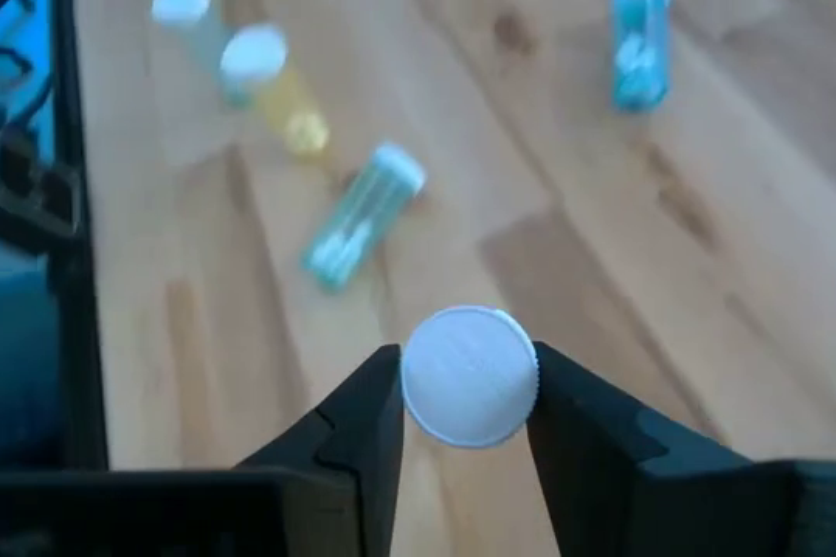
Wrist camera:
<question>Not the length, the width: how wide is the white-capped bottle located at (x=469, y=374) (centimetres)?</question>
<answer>2.5 cm.</answer>
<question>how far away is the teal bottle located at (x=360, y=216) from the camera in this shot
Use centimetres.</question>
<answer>22.1 cm.</answer>
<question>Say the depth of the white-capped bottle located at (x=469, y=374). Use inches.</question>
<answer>3.6 in.</answer>
